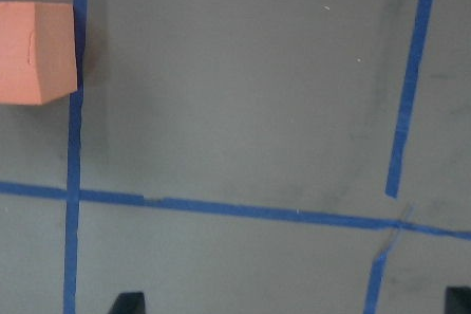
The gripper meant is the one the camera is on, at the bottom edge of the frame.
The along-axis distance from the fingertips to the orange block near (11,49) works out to 14 centimeters.
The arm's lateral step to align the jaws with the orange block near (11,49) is 16 centimeters left.
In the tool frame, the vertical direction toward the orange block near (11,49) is up.
